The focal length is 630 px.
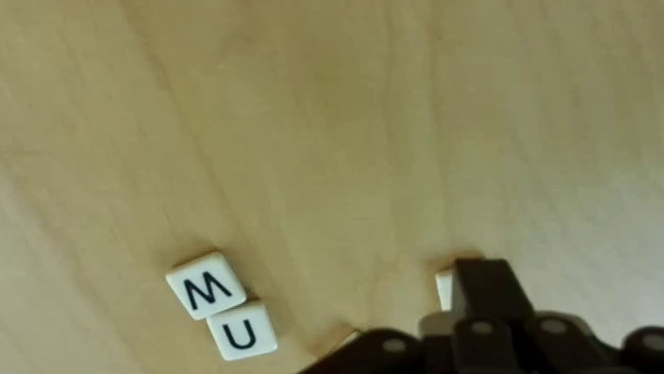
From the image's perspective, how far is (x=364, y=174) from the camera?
0.185 m

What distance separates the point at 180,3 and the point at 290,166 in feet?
0.170

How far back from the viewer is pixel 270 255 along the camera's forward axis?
196 millimetres

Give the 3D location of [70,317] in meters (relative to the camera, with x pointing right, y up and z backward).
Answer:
(-0.083, -0.042, -0.205)

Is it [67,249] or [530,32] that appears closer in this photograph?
[530,32]

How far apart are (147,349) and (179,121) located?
81 mm

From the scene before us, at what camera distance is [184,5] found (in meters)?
0.166

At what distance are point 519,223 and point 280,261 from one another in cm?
7.6

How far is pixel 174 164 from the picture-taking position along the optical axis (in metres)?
0.184

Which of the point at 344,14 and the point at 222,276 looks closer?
the point at 344,14

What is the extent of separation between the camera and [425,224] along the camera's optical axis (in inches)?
7.56

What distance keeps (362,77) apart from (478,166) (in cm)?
4.4

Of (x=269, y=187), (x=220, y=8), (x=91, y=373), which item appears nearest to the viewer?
(x=220, y=8)

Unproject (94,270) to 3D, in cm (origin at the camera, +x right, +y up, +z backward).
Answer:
(-7.3, -2.6, -19.8)

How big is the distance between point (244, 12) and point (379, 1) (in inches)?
1.38

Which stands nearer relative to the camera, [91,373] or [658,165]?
[658,165]

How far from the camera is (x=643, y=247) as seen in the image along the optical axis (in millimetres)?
195

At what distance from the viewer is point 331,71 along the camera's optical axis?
17.3 cm

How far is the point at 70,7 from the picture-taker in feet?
0.547

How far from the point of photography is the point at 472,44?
6.68 inches

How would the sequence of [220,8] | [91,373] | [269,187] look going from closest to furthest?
[220,8] < [269,187] < [91,373]

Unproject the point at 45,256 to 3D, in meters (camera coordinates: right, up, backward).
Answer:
(-0.087, -0.021, -0.196)
